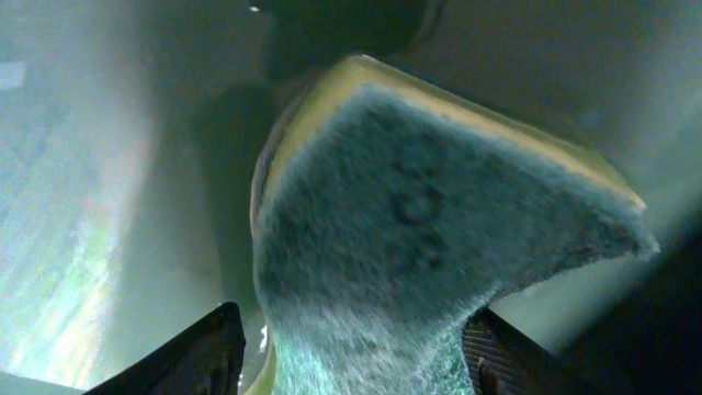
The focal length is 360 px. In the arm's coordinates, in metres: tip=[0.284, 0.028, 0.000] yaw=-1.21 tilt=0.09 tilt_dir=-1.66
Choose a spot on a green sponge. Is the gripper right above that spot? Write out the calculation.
Green sponge: at (430, 207)
Going straight down, the gripper lands at: (350, 324)
Offset right in the picture ≈ 0.016 m
Offset up in the picture ≈ 0.039 m
Picture right, in the arm's axes = (cos(yaw), sin(yaw)) = (cos(-1.21), sin(-1.21)) = (0.353, -0.936)
Picture up, in the arm's axes = (-sin(yaw), cos(yaw)) = (0.936, 0.353)
Move = offset right · picture right + offset up · picture up = 0.016 · (0.353, -0.936) + 0.039 · (0.936, 0.353) = (0.042, -0.001) m
New position = tip + move = (0.284, 0.028) + (0.042, -0.001) = (0.326, 0.027) m
Length of the move = √(0.042² + (-0.001)²) = 0.042 m
Lined up (within 0.02 m)? 0.042 ≥ 0.02, so no
